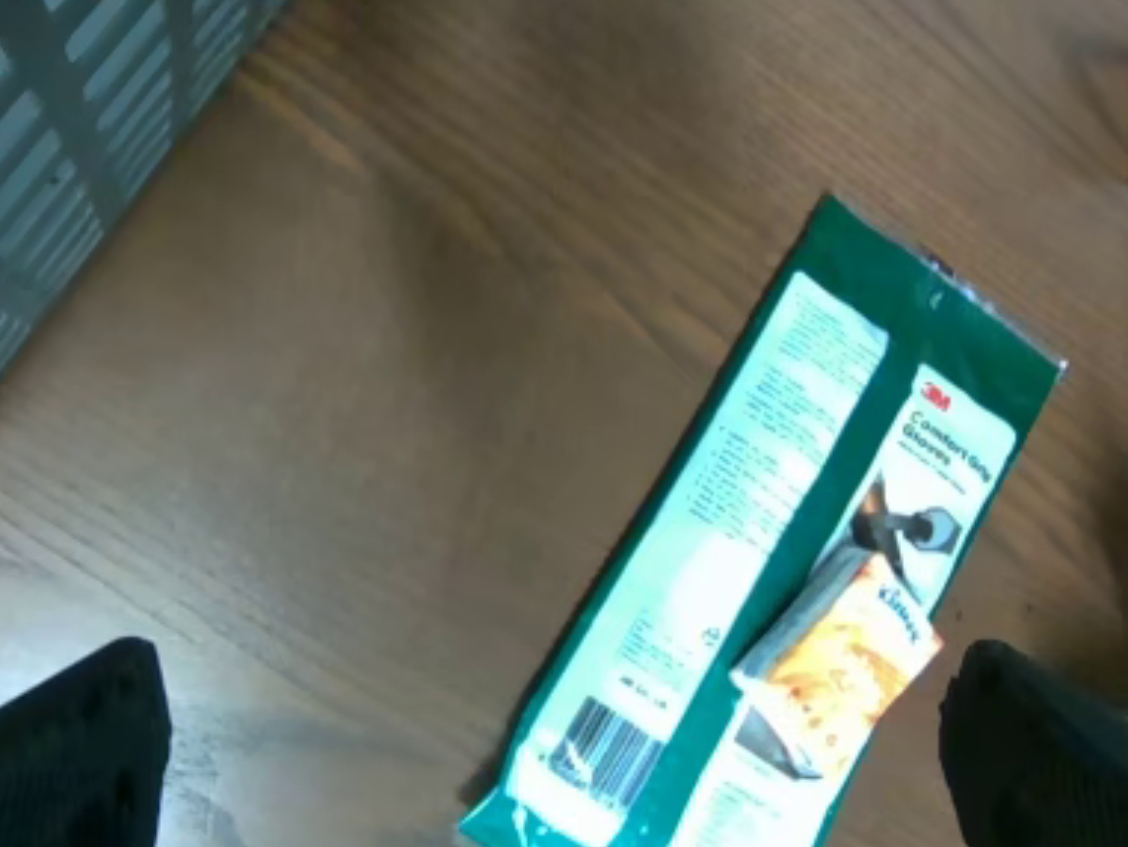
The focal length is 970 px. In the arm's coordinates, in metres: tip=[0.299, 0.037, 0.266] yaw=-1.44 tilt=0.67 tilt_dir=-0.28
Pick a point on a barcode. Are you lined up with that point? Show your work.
Barcode: at (602, 759)
Where the gripper would land if it went straight down: (333, 545)
Gap right in the image ~ 0.100 m
Gap up in the image ~ -0.080 m
Image right, in the arm's axes = (cos(yaw), sin(yaw)) = (cos(-1.44), sin(-1.44)) = (0.130, -0.991)
Image up, in the arm's axes = (-sin(yaw), cos(yaw)) = (0.991, 0.130)
Move = gap right * image right + gap up * image up = 0.100 * (0.130, -0.991) + (-0.080) * (0.991, 0.130) = (-0.066, -0.110) m
Goal = tip + move = (0.299, 0.037) + (-0.066, -0.110) = (0.233, -0.073) m
Length of the move = sqrt((-0.066)**2 + (-0.110)**2) = 0.128 m
Lined up (within 0.02 m)? 0.128 >= 0.02, so no
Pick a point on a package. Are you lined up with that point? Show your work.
Package: at (845, 451)
Where the gripper would land if it went straight down: (333, 545)
Gap right in the image ~ 0.207 m
Gap up in the image ~ 0.038 m
Image right, in the arm's axes = (cos(yaw), sin(yaw)) = (cos(-1.44), sin(-1.44)) = (0.130, -0.991)
Image up, in the arm's axes = (-sin(yaw), cos(yaw)) = (0.991, 0.130)
Move = gap right * image right + gap up * image up = 0.207 * (0.130, -0.991) + 0.038 * (0.991, 0.130) = (0.065, -0.200) m
Goal = tip + move = (0.299, 0.037) + (0.065, -0.200) = (0.364, -0.163) m
Length of the move = sqrt(0.065**2 + (-0.200)**2) = 0.210 m
Lined up (within 0.02 m)? 0.210 >= 0.02, so no
